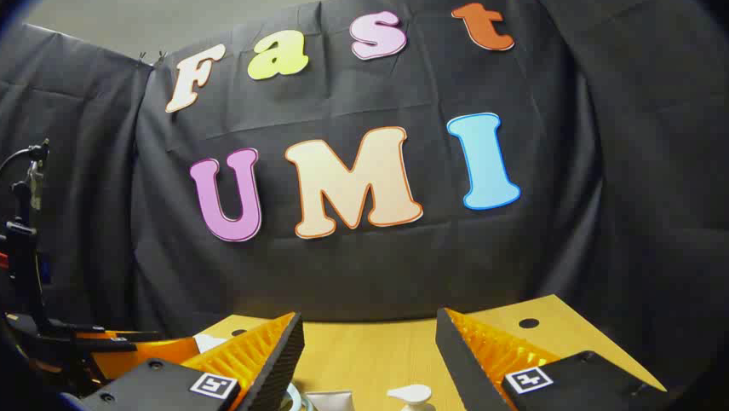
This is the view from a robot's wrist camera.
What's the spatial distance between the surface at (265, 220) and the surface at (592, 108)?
Approximately 123.8 cm.
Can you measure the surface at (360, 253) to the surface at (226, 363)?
Approximately 72.8 cm.
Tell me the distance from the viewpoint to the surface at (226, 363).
Approximately 8.4 cm.
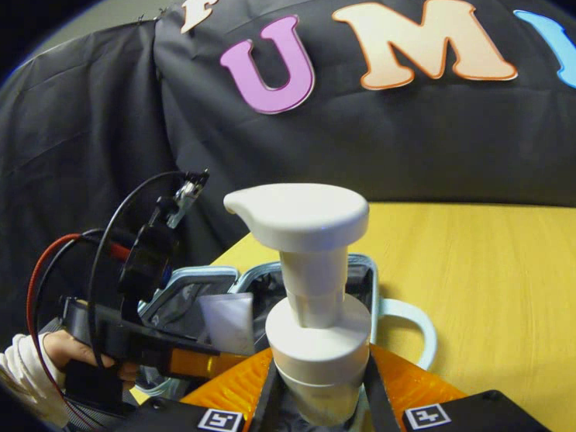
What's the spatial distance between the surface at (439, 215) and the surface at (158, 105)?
Approximately 108.0 cm.
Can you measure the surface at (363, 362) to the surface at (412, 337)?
Approximately 24.6 cm.
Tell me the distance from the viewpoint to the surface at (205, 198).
Approximately 111.6 cm.
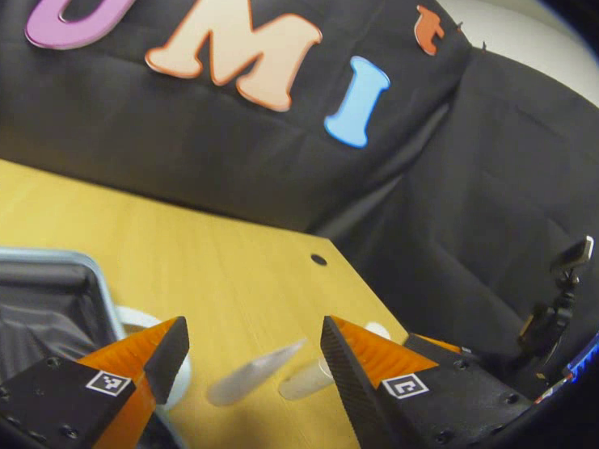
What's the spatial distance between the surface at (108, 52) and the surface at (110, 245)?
Approximately 43.0 cm.
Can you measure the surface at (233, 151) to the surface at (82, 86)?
Approximately 38.8 cm.
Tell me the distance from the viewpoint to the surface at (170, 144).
Approximately 48.1 cm.
